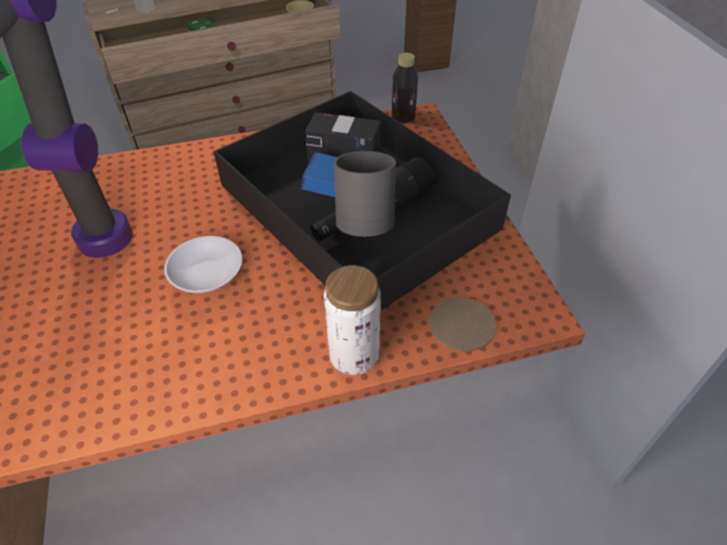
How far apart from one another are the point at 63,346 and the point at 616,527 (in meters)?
1.253

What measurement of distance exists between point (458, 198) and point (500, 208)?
0.114 metres

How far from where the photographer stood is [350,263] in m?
0.889

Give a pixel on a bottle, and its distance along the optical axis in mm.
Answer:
[404,89], 1096 mm

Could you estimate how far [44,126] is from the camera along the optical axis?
29.63 inches

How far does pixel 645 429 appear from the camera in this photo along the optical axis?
121.4 centimetres

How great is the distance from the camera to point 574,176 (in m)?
1.281

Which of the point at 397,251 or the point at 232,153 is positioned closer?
the point at 397,251

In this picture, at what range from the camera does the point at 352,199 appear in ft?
2.632

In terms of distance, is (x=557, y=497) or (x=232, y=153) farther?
(x=557, y=497)

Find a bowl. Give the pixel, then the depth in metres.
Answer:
(203,264), 0.888 metres

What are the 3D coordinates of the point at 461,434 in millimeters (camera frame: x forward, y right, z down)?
(1496, 257, 426)

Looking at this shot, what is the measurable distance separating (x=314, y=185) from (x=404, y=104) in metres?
0.322

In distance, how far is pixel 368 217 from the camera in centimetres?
81.3

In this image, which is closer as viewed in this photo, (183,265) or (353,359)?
(353,359)

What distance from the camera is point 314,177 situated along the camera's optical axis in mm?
912

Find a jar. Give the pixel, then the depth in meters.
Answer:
(353, 319), 0.662 meters

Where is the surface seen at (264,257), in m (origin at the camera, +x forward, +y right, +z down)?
(0.904, -0.156, -0.024)

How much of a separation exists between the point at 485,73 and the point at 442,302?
2200 millimetres

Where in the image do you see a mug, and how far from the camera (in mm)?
[364, 193], 793 mm

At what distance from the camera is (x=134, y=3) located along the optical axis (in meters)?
1.749
